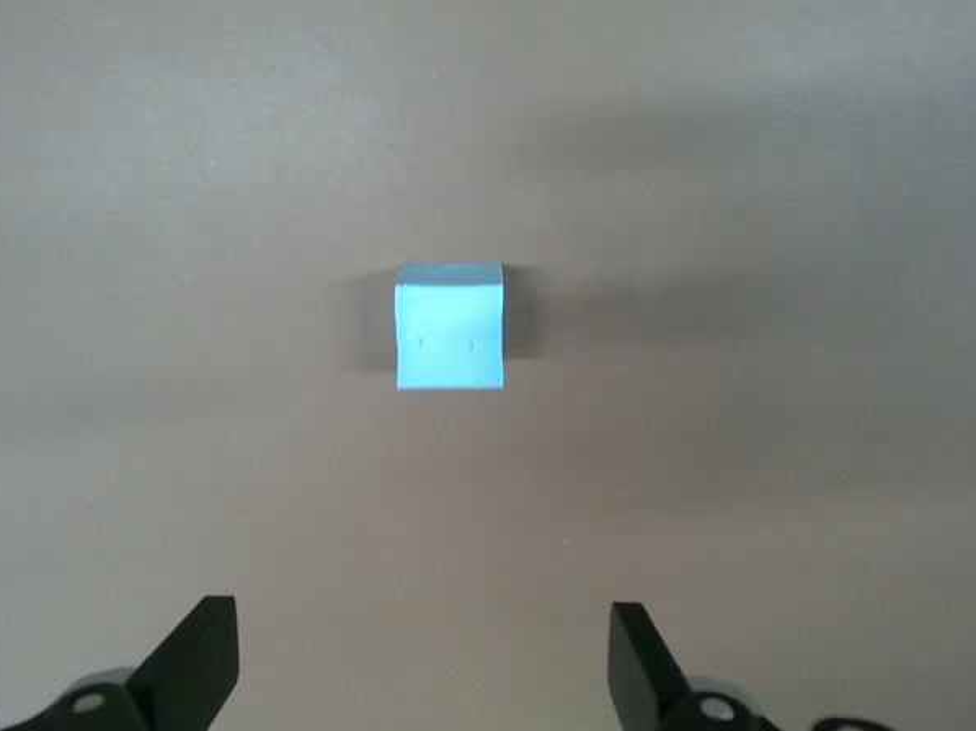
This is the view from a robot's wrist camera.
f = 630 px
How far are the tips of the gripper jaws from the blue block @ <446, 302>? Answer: About 0.208 m from the blue block @ <446, 302>.
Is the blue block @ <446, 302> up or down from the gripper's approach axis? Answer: Go up.
